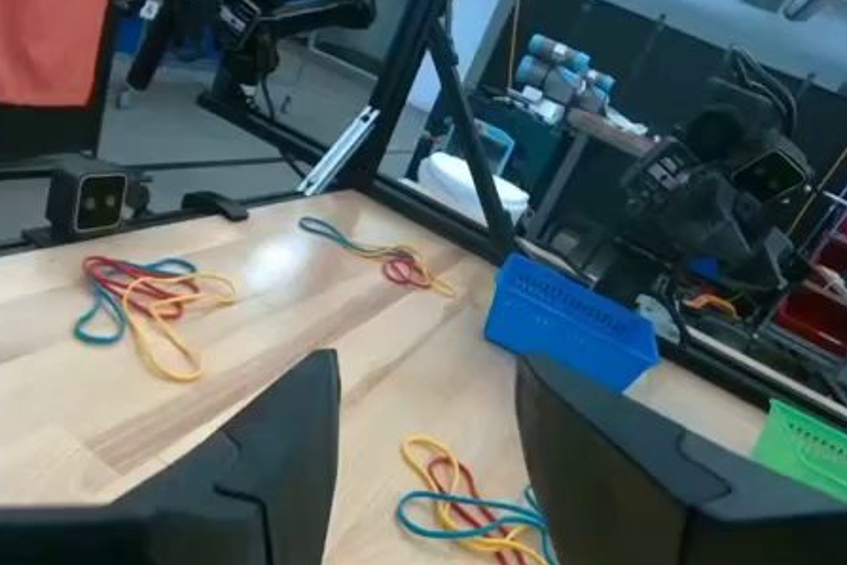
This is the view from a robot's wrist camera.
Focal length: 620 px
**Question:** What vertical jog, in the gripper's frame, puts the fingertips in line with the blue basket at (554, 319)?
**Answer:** Move 6.5 in down.

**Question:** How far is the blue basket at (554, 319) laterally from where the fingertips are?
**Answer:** For the blue basket at (554, 319): 5.7 in right.

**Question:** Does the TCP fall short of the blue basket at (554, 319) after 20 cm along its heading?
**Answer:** yes

